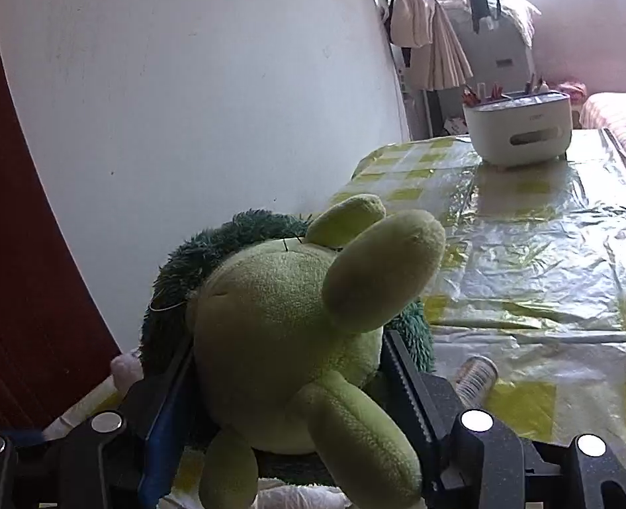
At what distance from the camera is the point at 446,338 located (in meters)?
0.340

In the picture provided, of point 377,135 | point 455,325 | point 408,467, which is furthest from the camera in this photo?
point 377,135

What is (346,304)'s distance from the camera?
9.6 centimetres

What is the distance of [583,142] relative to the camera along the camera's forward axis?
694mm

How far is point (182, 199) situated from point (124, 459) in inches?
27.95

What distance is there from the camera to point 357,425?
0.270 feet

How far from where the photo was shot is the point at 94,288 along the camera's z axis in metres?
0.585

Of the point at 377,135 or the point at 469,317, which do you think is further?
the point at 377,135

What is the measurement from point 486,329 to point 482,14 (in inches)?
71.11

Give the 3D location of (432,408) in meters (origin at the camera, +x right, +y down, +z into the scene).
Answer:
(0.027, 0.034, 0.083)

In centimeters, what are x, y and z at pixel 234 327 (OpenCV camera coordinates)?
(-2.0, 1.8, 10.1)

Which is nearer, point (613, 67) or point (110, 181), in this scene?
point (110, 181)

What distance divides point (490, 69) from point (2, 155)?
2.058 meters

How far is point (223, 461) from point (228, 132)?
80.4 centimetres

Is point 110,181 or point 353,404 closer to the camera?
point 353,404

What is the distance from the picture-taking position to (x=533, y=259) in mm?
408

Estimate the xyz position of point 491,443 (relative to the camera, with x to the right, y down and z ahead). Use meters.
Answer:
(0.036, 0.038, 0.069)

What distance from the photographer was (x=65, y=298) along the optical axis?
39.9 centimetres

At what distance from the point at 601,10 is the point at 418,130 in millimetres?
1552

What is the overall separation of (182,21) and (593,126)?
113.5cm

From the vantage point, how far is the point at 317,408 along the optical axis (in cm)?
8.8

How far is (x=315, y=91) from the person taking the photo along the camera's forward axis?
108.7 centimetres

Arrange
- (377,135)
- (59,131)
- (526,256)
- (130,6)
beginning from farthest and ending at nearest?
(377,135), (130,6), (59,131), (526,256)
